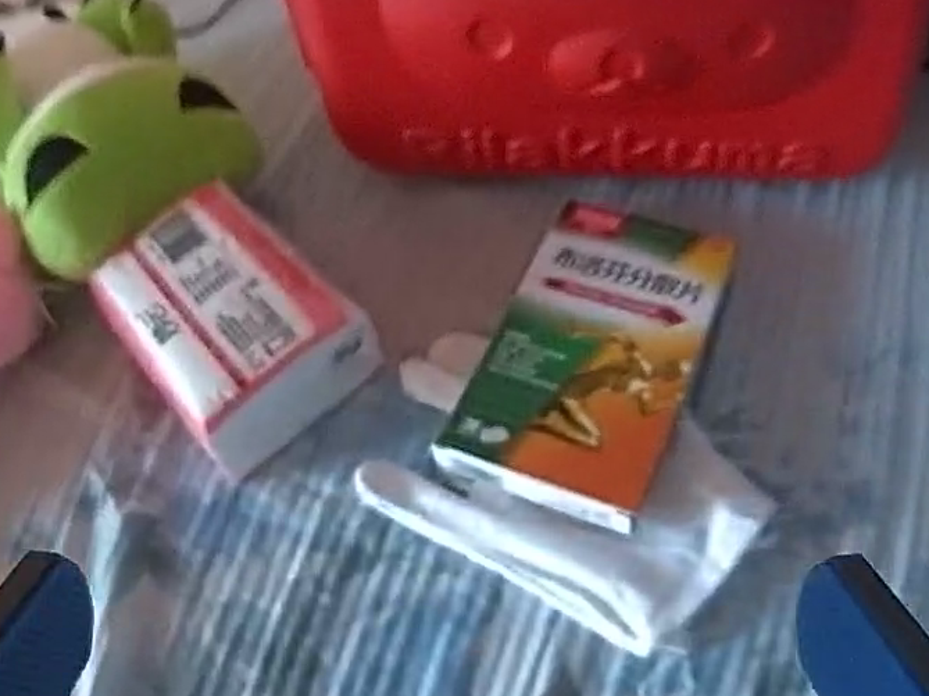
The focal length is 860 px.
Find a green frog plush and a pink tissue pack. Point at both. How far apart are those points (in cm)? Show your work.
Green frog plush: at (89, 141), depth ≈ 35.0 cm
Pink tissue pack: at (228, 321), depth ≈ 32.6 cm
Offset across the image ≈ 10.6 cm
Depth offset = 35.0 − 32.6 = 2.4 cm
Total distance = √(offset across the image² + depth offset²) = √(10.6² + 2.4²) = 10.9 cm
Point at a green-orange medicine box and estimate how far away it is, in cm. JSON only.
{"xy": [589, 377], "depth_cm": 32.0}
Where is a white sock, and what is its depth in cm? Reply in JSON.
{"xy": [575, 543], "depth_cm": 29.8}
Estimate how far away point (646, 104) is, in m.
0.339
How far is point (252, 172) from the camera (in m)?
0.409
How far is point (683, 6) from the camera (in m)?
0.291
